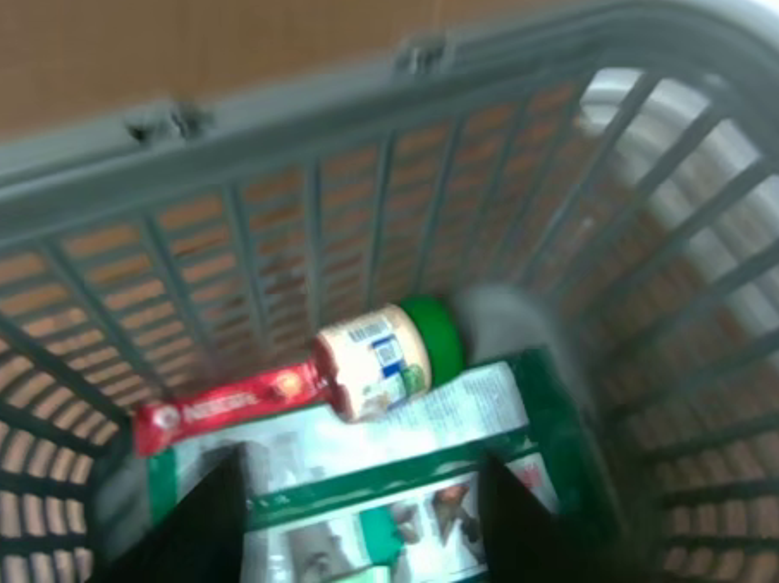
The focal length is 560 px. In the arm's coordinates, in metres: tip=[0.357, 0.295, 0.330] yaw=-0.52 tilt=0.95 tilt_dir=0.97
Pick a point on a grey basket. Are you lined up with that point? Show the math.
Grey basket: at (594, 155)
Going straight down, the gripper lands at: (306, 543)
Gap right in the picture ≈ 0.148 m
Gap up in the picture ≈ 0.196 m
Picture right, in the arm's axes = (cos(yaw), sin(yaw)) = (cos(-0.52), sin(-0.52)) = (0.868, -0.497)
Picture up, in the arm's axes = (-sin(yaw), cos(yaw)) = (0.497, 0.868)
Move = gap right × picture right + gap up × picture up = 0.148 × (0.868, -0.497) + 0.196 × (0.497, 0.868) = (0.226, 0.097) m
New position = tip + move = (0.357, 0.295) + (0.226, 0.097) = (0.583, 0.392) m
Length of the move = √(0.226² + 0.097²) = 0.246 m
Lined up (within 0.02 m)? 0.246 ≥ 0.02, so no
